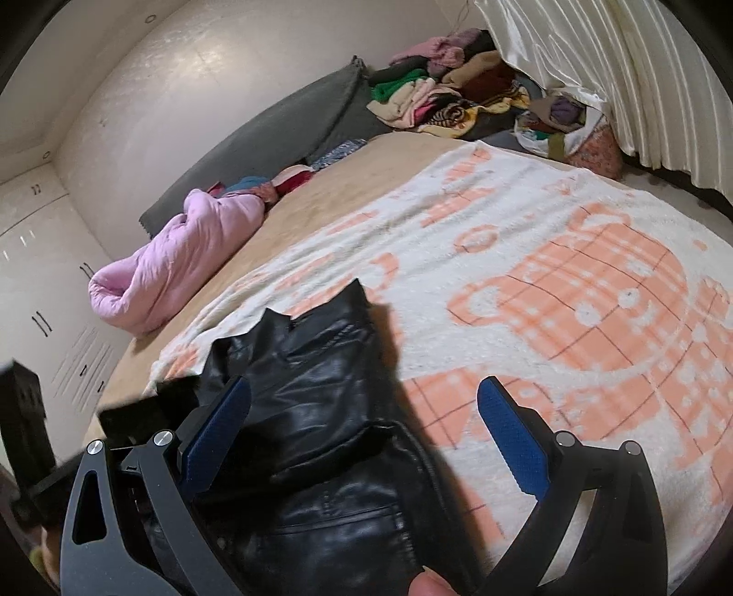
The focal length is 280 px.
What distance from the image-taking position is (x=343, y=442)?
0.191 metres

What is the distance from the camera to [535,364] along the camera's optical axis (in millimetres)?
178

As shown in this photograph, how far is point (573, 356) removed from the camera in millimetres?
163

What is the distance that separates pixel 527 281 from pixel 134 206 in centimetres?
270.6

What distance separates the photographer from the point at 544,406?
152 millimetres

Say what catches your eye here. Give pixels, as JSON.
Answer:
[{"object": "bed", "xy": [293, 201]}]

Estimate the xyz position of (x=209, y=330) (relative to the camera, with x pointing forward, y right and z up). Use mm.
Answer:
(542, -337, -65)

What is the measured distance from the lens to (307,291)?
0.460 m

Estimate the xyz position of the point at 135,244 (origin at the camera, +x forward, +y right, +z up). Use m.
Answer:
(1.870, -2.052, 0.498)

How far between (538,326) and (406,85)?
152.3cm

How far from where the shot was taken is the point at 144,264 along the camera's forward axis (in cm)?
82.2

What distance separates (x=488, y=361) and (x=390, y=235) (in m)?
0.298

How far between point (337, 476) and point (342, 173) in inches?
46.16

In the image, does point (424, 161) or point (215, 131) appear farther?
point (215, 131)

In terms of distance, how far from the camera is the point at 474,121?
1.154 meters

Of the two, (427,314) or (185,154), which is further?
(185,154)

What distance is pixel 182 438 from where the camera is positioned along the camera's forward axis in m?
0.068

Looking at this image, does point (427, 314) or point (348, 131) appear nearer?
point (427, 314)
